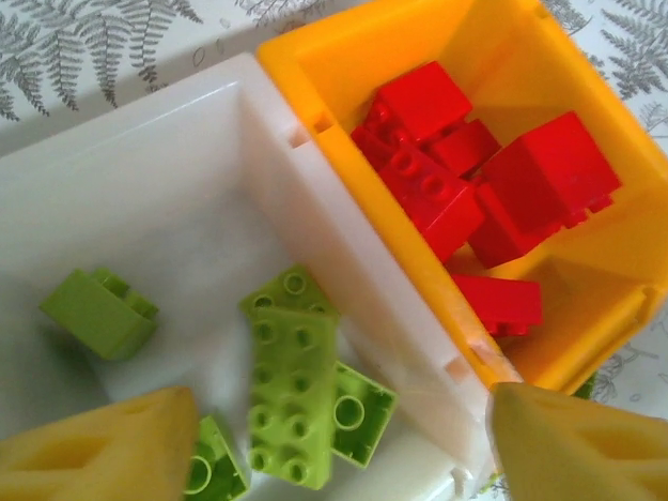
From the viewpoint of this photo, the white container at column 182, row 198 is 18.0 cm away.
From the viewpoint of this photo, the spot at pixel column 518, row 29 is 17.5 cm away.
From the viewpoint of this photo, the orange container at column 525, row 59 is 18.0 cm away.
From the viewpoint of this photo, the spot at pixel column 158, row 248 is 19.1 cm away.
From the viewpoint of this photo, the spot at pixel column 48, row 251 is 15.0 cm away.
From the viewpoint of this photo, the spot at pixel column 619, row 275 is 19.8 cm away.
